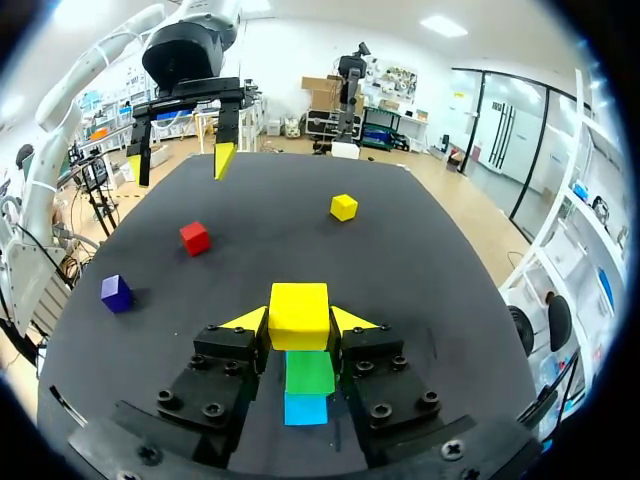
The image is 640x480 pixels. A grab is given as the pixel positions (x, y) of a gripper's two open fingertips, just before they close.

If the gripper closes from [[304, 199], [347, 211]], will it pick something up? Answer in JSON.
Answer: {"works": false, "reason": "finger_hits_object"}

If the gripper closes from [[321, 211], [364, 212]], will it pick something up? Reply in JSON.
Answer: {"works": true}

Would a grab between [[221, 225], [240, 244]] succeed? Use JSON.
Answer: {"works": false, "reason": "misses"}

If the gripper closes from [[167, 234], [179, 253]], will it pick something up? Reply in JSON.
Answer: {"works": false, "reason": "slips"}

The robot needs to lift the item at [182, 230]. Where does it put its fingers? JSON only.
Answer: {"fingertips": [[177, 244], [217, 238]]}

